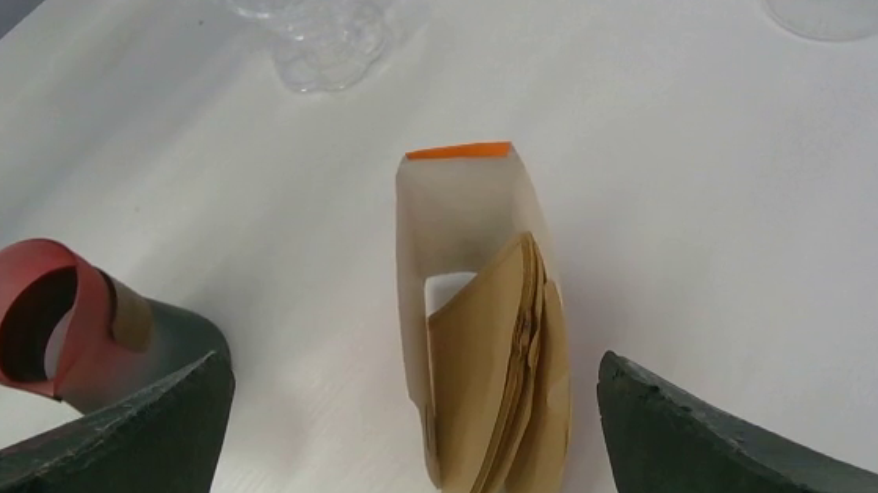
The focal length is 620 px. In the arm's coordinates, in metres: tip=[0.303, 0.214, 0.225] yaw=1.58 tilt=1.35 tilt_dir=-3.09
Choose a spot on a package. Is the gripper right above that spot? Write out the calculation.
Package: pixel (487, 360)
Going straight down, the gripper lands at: (487, 484)
Error right in the image ≈ 0.006 m
Error up in the image ≈ 0.055 m
Image right, in the arm's axes = (cos(yaw), sin(yaw)) = (cos(1.58), sin(1.58)) = (-0.009, 1.000)
Image up, in the arm's axes = (-sin(yaw), cos(yaw)) = (-1.000, -0.009)
Move = error right · image right + error up · image up = 0.006 · (-0.009, 1.000) + 0.055 · (-1.000, -0.009) = (-0.055, 0.006) m
Target = tip + move = (0.303, 0.214) + (-0.055, 0.006) = (0.248, 0.220) m
Distance to move = √((-0.055)² + 0.006²) = 0.055 m
Lined up (within 0.02 m)? 0.055 ≥ 0.02, so no
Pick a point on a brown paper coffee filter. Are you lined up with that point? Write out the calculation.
Brown paper coffee filter: pixel (533, 481)
Going straight down, the gripper lands at: (487, 484)
Error right in the image ≈ 0.022 m
Error up in the image ≈ 0.002 m
Image right, in the arm's axes = (cos(yaw), sin(yaw)) = (cos(1.58), sin(1.58)) = (-0.009, 1.000)
Image up, in the arm's axes = (-sin(yaw), cos(yaw)) = (-1.000, -0.009)
Move = error right · image right + error up · image up = 0.022 · (-0.009, 1.000) + 0.002 · (-1.000, -0.009) = (-0.002, 0.022) m
Target = tip + move = (0.303, 0.214) + (-0.002, 0.022) = (0.301, 0.236) m
Distance to move = √((-0.002)² + 0.022²) = 0.022 m
Lined up (within 0.02 m)? 0.022 ≥ 0.02, so no
